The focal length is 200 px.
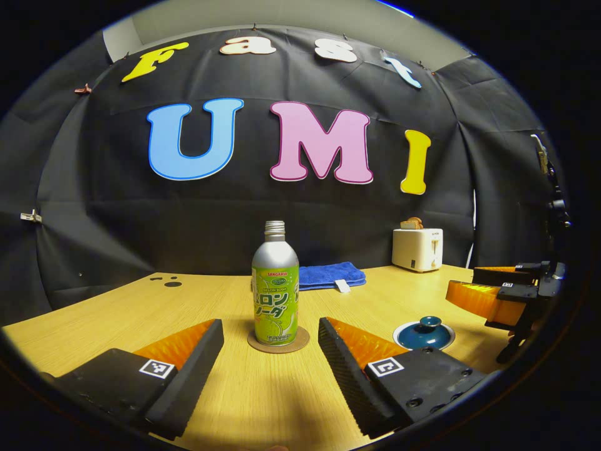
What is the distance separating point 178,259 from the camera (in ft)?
1.866

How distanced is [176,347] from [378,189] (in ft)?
2.406

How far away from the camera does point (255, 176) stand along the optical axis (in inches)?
22.78

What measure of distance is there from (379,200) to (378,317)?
49.1 centimetres

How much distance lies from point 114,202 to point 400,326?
87.1 cm

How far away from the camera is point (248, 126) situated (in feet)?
1.797

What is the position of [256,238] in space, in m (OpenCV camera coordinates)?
(-0.138, 0.048, 0.616)

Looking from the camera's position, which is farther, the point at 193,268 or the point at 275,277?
the point at 193,268

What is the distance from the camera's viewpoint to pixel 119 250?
49.0cm

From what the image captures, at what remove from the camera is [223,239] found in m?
0.594

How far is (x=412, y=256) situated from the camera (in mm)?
615

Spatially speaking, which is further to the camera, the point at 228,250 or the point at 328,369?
the point at 228,250

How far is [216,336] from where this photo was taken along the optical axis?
0.372ft

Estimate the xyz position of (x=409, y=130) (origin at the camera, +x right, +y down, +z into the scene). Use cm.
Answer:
(48.2, -44.9, 66.9)

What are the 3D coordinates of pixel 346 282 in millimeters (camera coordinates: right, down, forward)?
(134, 179, 536)

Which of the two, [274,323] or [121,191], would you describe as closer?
[274,323]

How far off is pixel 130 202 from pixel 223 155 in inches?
14.36

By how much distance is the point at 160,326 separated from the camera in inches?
9.57

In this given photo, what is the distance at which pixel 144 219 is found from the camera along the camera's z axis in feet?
1.672

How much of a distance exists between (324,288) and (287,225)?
0.249 m

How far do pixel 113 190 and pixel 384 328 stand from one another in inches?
34.23
